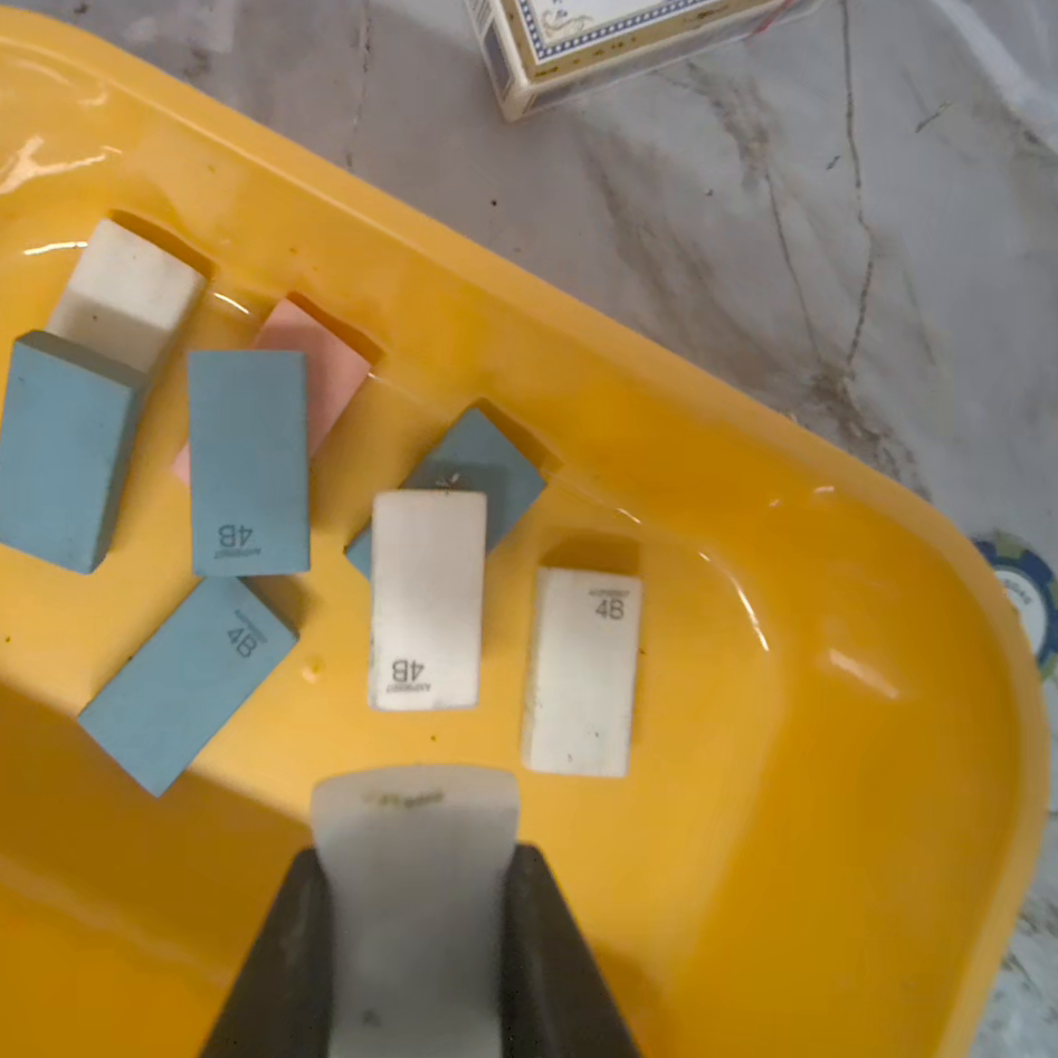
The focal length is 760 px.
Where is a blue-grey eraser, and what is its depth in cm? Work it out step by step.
Position in the image: (222, 642)
Edges: (115, 760), (261, 602)
Size in the image = √((261 − 115)² + (760 − 602)²) = 215 px
Physical size ≈ 4.4 cm
Distance = focal length × physical size ÷ size in the image = 760 × 4.4 ÷ 215 = 15.6 cm
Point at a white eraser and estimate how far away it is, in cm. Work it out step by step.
Position in the image: (430, 526)
Edges: (426, 709), (429, 490)
Size in the image = √((429 − 426)² + (709 − 490)²) = 219 px
Physical size ≈ 4.4 cm
Distance = focal length × physical size ÷ size in the image = 760 × 4.4 ÷ 219 = 15.3 cm
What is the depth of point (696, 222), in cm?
19.2
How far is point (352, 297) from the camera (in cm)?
15.3
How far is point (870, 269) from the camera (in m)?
0.197
